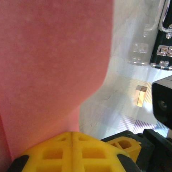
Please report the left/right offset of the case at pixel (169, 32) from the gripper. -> right 26.4 cm
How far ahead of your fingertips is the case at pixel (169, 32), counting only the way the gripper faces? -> about 32.9 cm
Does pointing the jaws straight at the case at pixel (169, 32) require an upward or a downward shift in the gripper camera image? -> up
